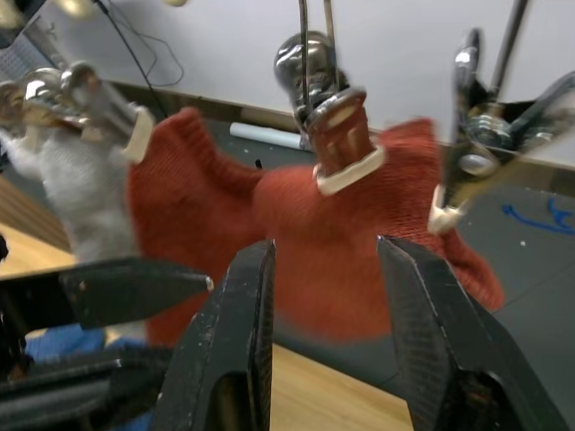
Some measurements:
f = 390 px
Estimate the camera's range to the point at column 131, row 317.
0.151 metres

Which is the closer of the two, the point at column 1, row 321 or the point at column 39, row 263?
The point at column 1, row 321

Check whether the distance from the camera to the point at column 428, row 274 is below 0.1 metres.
Yes

